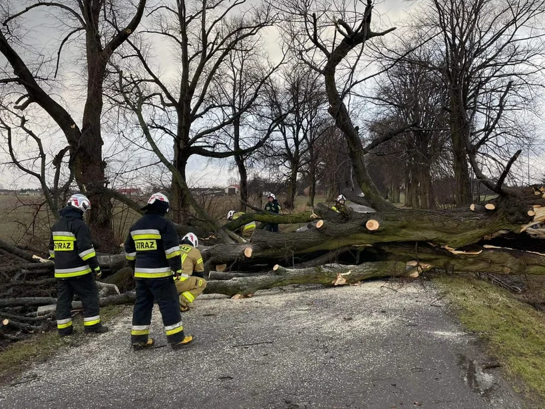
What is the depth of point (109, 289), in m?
6.957
